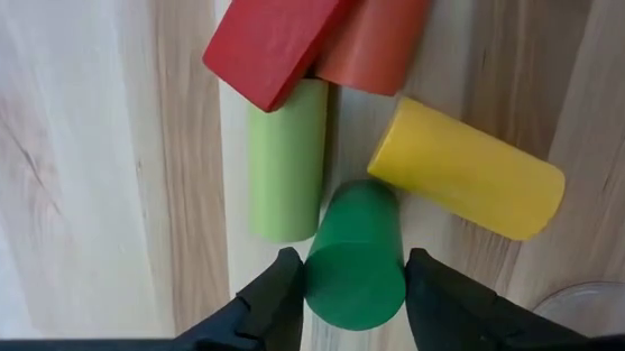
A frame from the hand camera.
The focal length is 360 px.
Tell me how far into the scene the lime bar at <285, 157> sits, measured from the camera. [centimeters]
Approx. 12.6 cm.
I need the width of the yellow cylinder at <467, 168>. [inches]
Approx. 1.1 in.
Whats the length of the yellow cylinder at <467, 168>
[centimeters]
Approx. 6.0 cm.
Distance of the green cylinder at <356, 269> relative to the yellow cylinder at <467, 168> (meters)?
Approx. 0.050 m.
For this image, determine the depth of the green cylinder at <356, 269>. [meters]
Approx. 0.099 m.
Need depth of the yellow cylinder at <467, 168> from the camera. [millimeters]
Approx. 116 mm.
